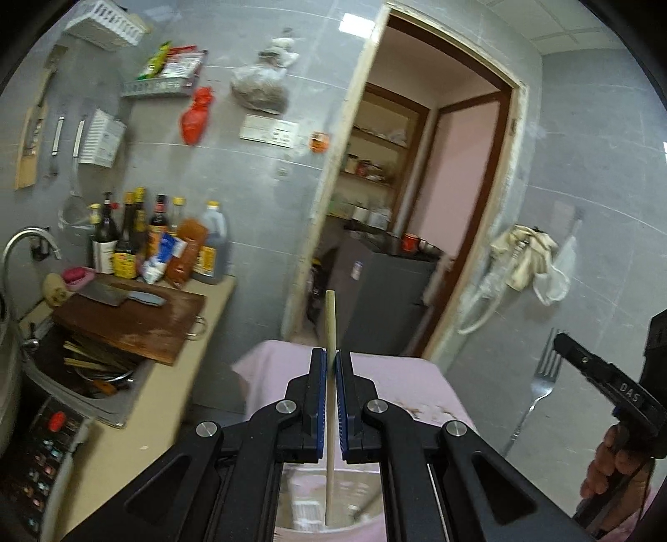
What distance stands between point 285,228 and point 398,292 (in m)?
0.820

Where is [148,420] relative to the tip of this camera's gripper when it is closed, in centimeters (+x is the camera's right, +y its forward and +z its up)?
(-28.5, 16.1, -17.0)

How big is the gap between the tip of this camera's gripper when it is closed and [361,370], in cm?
49.0

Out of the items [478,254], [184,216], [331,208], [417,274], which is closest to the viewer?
[184,216]

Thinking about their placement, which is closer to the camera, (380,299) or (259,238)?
(259,238)

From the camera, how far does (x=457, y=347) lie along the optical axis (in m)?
1.132

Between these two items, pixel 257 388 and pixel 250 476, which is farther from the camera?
pixel 257 388

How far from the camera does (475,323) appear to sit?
3.321ft

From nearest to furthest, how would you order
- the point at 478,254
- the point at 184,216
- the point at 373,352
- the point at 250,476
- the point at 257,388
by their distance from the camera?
the point at 250,476 → the point at 257,388 → the point at 184,216 → the point at 478,254 → the point at 373,352

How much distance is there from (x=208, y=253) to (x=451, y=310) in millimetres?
1018

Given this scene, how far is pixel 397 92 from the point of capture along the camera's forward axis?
5.262 ft

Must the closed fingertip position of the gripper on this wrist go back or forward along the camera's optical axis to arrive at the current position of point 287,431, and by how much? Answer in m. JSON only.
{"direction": "back", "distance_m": 0.061}

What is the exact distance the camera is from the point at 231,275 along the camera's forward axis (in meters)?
0.845

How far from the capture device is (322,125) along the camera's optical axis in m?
0.685

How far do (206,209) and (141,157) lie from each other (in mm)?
343

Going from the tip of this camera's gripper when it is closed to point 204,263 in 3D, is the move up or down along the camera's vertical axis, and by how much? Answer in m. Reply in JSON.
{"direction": "up", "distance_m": 0.117}

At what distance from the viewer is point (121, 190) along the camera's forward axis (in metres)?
0.632

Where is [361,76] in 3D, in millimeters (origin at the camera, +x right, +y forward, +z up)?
(107, 625, 704)

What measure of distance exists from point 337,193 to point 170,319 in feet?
6.104

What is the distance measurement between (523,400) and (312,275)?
1572 mm

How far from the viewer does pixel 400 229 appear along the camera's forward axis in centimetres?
205.1

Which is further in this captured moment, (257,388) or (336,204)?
(336,204)

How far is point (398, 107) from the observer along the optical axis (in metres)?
1.724

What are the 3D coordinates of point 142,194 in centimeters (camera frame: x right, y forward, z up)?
(-61.1, 63.2, 31.6)

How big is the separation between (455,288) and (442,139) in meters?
1.278

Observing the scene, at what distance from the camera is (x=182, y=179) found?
0.677m

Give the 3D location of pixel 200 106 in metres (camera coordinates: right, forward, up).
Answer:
(-0.381, 0.545, 0.548)
